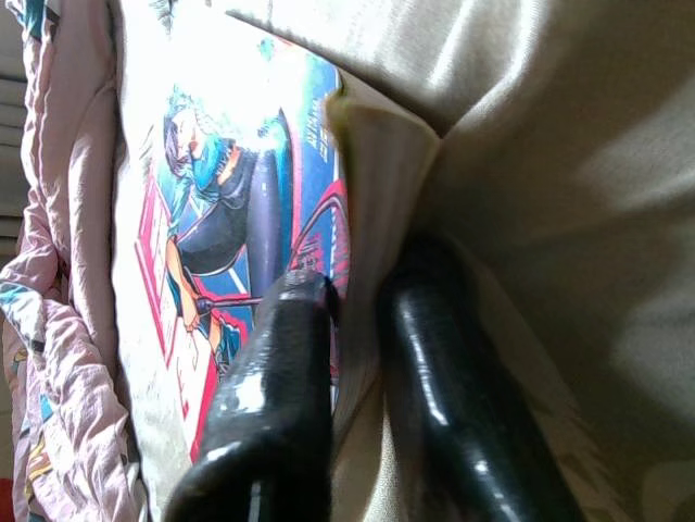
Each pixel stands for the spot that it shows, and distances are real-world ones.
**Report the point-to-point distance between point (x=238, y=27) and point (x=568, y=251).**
13cm

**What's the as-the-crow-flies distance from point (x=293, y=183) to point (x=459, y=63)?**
5cm

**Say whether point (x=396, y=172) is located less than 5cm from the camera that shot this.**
no

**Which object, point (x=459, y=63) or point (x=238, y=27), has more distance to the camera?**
point (x=238, y=27)

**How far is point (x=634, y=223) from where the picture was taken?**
7cm

